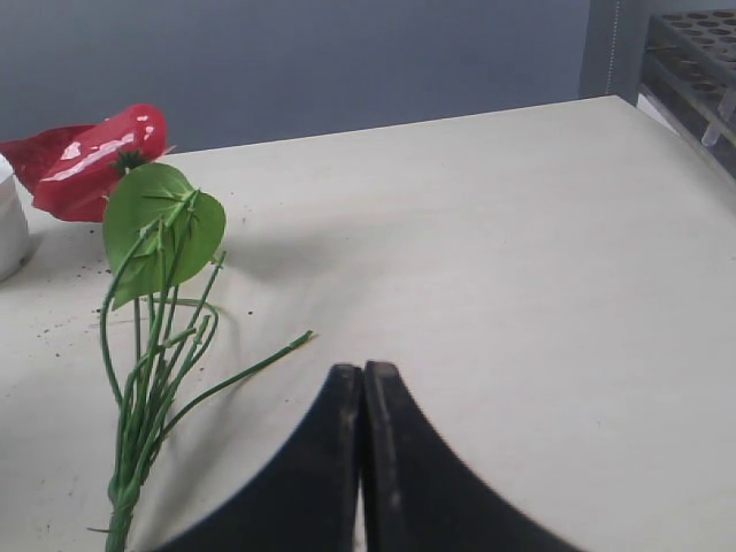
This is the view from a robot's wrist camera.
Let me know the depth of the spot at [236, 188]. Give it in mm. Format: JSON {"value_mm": 582}
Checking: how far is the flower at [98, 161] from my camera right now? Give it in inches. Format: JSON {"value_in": 16.9}
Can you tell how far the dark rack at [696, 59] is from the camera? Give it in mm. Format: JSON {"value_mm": 506}
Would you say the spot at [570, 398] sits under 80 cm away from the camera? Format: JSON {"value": true}
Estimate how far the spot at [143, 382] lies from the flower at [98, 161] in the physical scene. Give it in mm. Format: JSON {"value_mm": 190}
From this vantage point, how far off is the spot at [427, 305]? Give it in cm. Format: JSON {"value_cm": 40.0}
